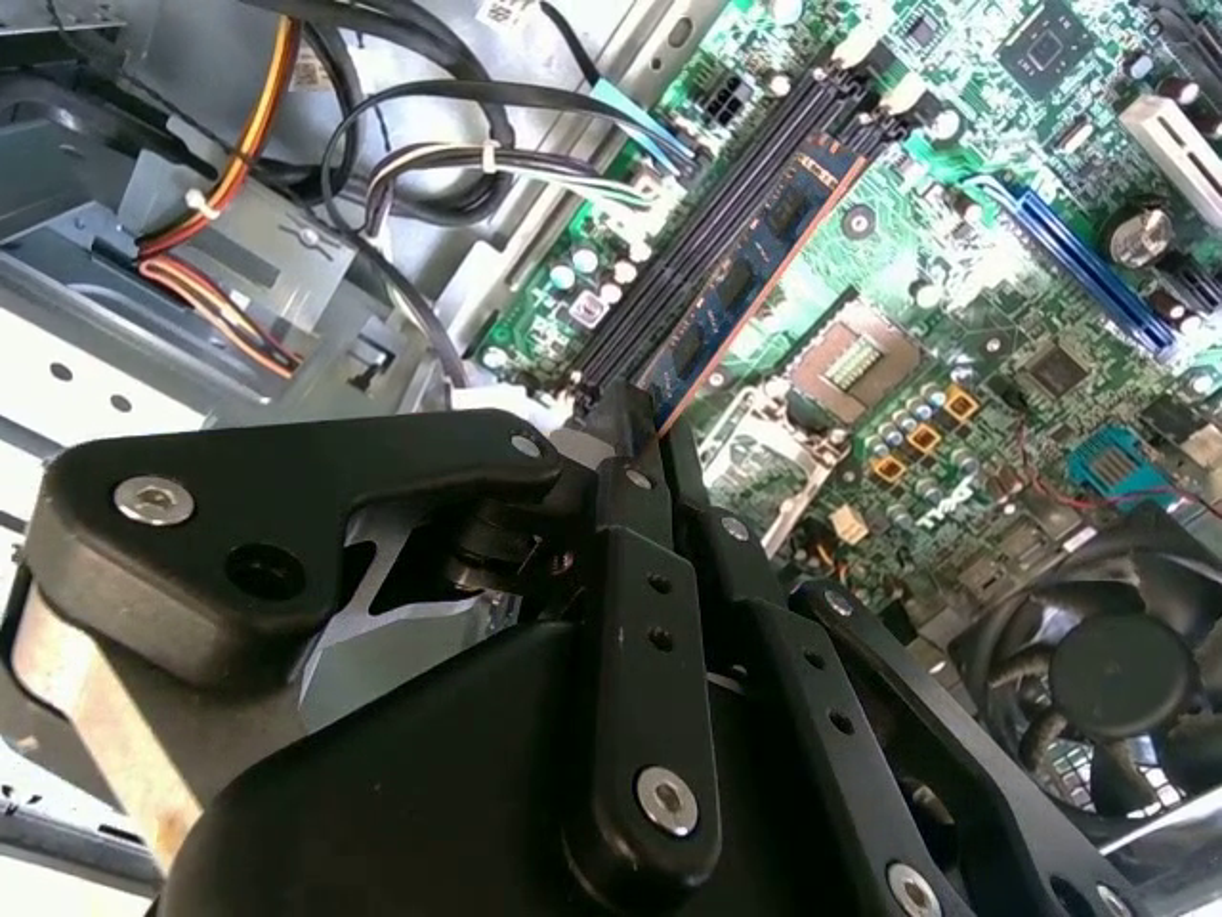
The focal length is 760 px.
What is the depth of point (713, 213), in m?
0.252
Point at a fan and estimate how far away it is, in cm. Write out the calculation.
Position in the image: (1104, 663)
Opposite edges: (1103, 535), (1103, 814)
Apparent size = 814 - 535 = 279 px
Physical size ≈ 9.6 cm
Depth = focal length * physical size / apparent size = 760 * 9.6 / 279 = 26.2 cm
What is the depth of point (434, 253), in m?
0.277
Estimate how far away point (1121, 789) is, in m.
0.227
